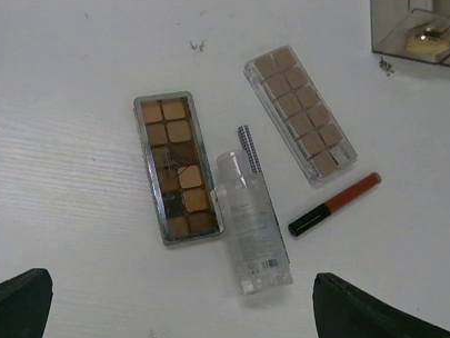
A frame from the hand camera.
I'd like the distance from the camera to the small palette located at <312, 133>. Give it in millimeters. Approximately 395 millimeters.
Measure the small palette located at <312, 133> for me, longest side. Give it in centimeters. Approximately 12.7 centimeters.
